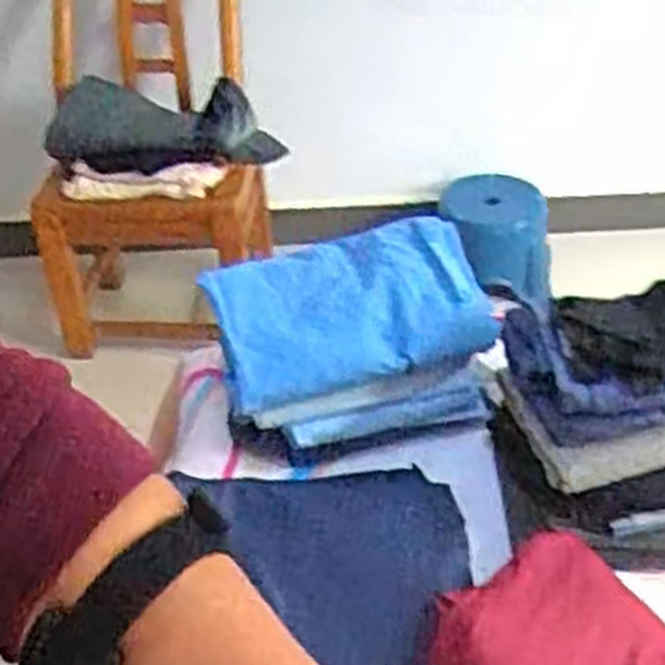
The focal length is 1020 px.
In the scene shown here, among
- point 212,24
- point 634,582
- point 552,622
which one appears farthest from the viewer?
point 212,24

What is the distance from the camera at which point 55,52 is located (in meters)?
1.756

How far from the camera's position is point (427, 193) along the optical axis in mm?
1975

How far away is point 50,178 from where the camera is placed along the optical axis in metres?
1.749

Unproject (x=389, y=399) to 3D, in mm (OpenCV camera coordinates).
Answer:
(58, 68, 1038)

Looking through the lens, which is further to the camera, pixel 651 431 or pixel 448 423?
pixel 448 423

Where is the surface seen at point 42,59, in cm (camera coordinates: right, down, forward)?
(-50.3, -47.4, 177.2)

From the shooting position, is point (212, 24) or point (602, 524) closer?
point (602, 524)

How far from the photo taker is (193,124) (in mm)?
1723

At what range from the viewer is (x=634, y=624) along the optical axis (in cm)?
84.3

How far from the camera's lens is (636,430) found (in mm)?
886

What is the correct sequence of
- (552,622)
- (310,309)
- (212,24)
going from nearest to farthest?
(552,622)
(310,309)
(212,24)

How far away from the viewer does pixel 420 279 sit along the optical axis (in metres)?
1.064

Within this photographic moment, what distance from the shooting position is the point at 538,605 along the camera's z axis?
2.792 feet

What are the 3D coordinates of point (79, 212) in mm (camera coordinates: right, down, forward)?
(-433, -207, 1753)

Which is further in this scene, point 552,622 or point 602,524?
point 602,524

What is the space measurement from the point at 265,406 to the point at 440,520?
0.668ft

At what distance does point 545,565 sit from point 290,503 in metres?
0.252

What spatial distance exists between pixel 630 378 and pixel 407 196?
1214 mm

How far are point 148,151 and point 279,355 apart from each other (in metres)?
0.820

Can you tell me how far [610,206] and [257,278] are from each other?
119.4cm

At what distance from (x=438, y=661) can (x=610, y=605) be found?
15.1 centimetres

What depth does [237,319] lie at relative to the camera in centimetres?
105.0
